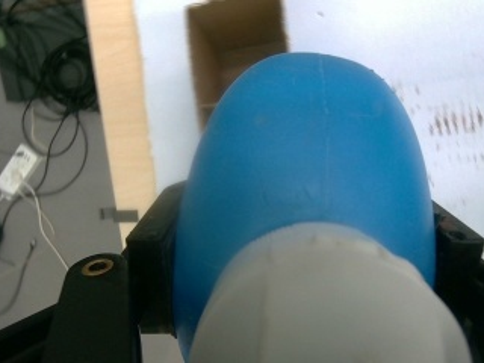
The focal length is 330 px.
> Wider than 20 centimetres? I mean the white adapter located at column 24, row 161. Answer yes or no.
No.
> How far is the box located at column 236, row 29 to the white adapter located at column 24, row 161? Report lengths in centimetres. Roughly is fine. Say it as you would aloud.
One hundred twenty-six centimetres.
> Which is closer to the camera if you compare the box located at column 236, row 29 and the white adapter located at column 24, row 161?
The box.
